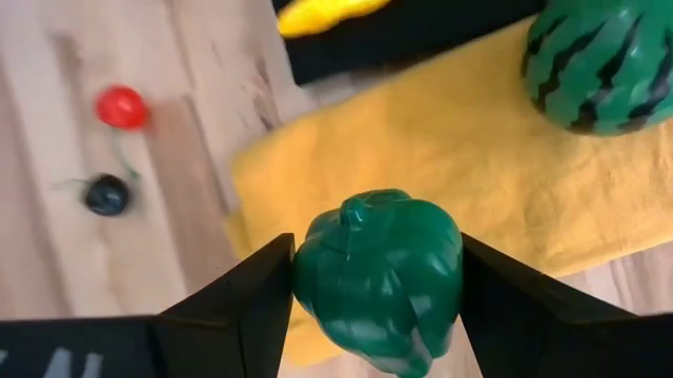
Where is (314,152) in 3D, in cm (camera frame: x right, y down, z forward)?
(-1.5, -1.9, 17.7)

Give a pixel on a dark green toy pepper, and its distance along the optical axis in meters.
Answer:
(380, 278), 0.080 meters

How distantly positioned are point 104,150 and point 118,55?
6.0cm

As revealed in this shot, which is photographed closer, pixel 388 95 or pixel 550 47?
pixel 550 47

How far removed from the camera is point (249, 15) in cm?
19.0

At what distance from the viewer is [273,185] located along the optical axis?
0.180 meters

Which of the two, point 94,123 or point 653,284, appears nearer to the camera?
point 653,284

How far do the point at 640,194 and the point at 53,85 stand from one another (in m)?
0.336

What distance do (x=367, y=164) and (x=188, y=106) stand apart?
0.374 ft

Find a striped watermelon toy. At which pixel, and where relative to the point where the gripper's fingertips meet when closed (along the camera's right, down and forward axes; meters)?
[604, 63], offset (0.073, -0.059, -0.001)

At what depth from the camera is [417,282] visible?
0.080 metres

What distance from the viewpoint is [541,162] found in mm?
161

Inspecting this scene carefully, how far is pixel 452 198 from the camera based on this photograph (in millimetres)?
165

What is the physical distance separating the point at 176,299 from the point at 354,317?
173mm

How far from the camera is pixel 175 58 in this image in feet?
0.659

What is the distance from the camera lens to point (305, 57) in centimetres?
17.4

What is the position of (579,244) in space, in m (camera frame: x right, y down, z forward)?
(0.111, 0.026, 0.159)

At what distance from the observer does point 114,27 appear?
8.15 inches
